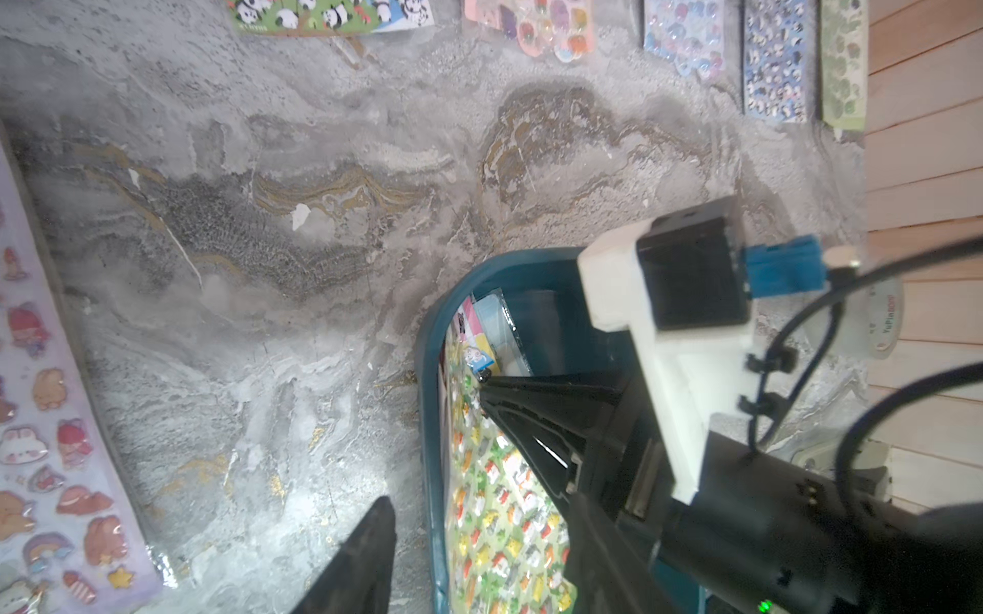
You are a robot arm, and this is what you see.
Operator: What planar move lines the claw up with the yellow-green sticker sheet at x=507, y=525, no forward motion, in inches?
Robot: 0.6 inches to the right / 4.5 inches down
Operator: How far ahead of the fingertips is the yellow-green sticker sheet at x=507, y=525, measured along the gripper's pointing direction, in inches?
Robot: Around 2.7 inches
